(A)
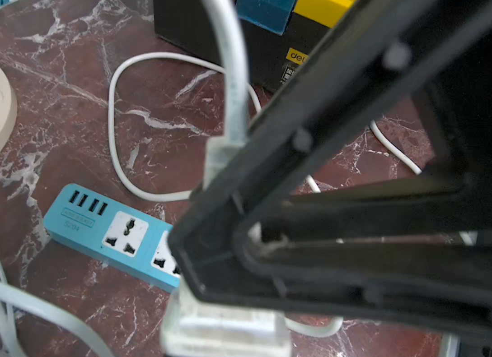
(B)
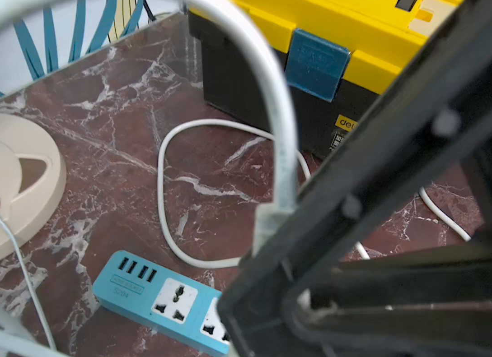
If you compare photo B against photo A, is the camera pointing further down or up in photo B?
up

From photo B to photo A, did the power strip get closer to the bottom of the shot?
no

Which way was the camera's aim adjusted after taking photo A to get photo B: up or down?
up

